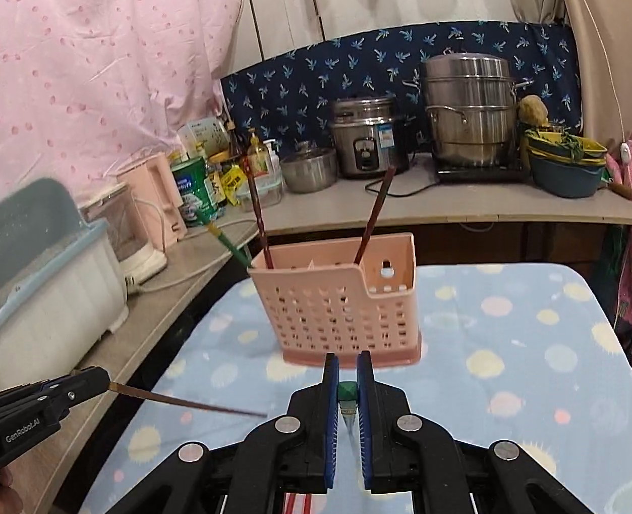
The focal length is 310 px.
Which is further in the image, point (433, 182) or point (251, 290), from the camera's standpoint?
point (433, 182)

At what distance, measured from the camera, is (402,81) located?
1005 mm

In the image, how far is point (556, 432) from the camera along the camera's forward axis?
0.205 m

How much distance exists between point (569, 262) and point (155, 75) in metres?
1.479

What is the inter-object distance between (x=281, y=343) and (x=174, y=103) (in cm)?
104.7

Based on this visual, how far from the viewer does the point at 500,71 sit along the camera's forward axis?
0.611 meters

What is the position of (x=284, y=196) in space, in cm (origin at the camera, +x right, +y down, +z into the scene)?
(-10.4, -19.9, 101.1)

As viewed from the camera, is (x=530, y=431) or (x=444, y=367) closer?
(x=530, y=431)

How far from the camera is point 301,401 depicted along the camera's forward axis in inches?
3.44

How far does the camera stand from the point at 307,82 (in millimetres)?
1116

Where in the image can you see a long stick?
(186, 404)

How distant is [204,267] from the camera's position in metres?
0.592

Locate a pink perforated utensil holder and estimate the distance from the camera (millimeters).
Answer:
[342,311], 338 millimeters

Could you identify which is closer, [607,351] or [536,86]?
[607,351]

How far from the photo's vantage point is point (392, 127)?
0.890 m

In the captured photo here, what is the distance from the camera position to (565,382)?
0.812 feet

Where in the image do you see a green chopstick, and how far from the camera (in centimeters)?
[347,392], 10.4 centimeters

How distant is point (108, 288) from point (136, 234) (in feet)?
1.026

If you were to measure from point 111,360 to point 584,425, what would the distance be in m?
0.637

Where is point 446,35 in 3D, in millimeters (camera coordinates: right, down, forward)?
(439, -824, 854)
